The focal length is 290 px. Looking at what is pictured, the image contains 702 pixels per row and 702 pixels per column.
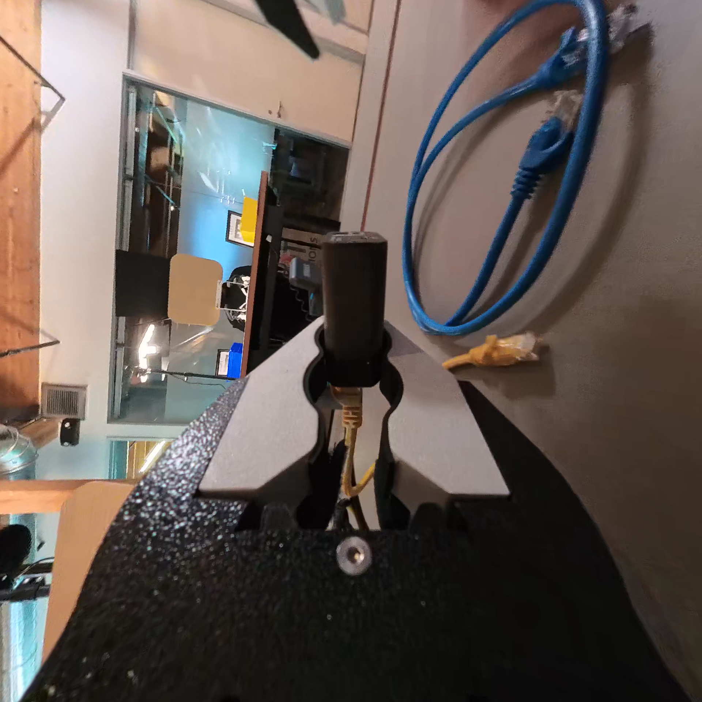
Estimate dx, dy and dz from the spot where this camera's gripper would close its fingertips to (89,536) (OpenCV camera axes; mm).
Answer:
(-387, 290, 283)

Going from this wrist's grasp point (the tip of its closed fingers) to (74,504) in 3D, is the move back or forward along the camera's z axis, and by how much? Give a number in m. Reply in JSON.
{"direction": "forward", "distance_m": 0.286}

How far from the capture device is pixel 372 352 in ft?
0.338

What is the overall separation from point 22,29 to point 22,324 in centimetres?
268.5

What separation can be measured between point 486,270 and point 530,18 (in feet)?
0.455

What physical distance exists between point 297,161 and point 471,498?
4.324 meters

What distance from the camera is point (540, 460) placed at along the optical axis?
2.76 inches

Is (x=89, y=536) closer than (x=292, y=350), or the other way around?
(x=292, y=350)

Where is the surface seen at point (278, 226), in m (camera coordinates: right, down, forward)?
(-0.391, -0.666, 1.580)

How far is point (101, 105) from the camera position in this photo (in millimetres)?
2963

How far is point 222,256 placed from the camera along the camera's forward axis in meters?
3.556

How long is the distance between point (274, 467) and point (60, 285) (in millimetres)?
4379

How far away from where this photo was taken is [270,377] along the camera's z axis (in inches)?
3.74

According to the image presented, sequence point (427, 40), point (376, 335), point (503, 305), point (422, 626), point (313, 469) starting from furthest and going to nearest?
point (427, 40), point (503, 305), point (376, 335), point (313, 469), point (422, 626)

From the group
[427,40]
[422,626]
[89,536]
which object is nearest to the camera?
[422,626]

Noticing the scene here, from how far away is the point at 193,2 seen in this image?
304.0 cm

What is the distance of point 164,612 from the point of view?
4.3 centimetres

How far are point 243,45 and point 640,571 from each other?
480.1 centimetres

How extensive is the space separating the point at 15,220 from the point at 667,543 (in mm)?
4556

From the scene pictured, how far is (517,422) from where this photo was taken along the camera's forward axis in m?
0.137

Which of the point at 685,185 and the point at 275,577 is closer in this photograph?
the point at 275,577

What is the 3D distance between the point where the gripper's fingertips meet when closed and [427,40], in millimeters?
325

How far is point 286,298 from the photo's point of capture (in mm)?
1692

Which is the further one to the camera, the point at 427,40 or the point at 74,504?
the point at 74,504

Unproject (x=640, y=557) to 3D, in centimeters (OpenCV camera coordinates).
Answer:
(8.8, 6.3, 9.0)

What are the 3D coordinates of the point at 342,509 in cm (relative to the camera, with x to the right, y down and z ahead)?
(-0.5, 10.2, 18.9)

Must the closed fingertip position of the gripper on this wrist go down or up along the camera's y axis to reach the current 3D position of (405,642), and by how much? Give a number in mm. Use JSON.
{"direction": "down", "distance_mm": 56}
